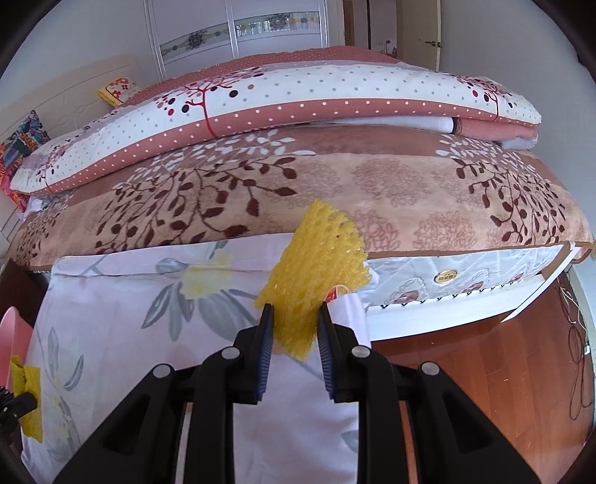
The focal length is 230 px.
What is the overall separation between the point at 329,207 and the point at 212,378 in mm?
108

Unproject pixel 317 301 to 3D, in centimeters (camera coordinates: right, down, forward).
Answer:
(1.1, 2.4, 11.4)

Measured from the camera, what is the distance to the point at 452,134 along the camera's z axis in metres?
0.365

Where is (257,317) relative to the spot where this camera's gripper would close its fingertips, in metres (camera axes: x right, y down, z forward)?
(-0.035, 0.019, 0.061)

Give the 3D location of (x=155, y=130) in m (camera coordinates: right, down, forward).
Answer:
(-0.285, -0.248, 0.351)

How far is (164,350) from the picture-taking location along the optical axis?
0.174m

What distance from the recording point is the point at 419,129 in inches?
14.49

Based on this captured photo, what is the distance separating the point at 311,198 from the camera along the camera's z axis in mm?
272

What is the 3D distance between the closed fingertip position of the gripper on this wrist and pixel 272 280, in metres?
0.026

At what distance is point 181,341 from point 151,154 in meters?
0.415

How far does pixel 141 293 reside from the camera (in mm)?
208

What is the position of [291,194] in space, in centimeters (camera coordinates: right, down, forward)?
(-0.6, -7.3, 27.7)

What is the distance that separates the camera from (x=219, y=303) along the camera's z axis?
0.197m

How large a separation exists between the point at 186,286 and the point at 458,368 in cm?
79.7

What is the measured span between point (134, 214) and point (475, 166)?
580 millimetres

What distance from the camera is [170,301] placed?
0.644 feet

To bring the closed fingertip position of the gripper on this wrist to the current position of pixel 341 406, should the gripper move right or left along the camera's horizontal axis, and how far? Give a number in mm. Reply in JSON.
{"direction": "right", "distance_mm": 31}

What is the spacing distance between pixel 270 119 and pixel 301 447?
447mm

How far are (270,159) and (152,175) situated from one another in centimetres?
23.1

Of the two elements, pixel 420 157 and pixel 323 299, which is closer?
pixel 323 299

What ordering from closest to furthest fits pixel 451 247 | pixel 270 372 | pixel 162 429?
pixel 162 429 → pixel 270 372 → pixel 451 247

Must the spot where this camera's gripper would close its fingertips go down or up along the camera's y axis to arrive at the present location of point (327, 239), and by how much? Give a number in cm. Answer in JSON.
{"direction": "up", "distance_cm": 4.4}

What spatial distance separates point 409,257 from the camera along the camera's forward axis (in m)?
0.284

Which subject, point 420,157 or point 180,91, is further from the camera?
point 180,91

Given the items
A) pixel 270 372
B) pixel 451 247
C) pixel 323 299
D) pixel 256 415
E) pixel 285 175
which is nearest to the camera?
pixel 323 299

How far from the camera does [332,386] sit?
0.068 meters

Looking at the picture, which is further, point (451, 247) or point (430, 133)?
point (430, 133)
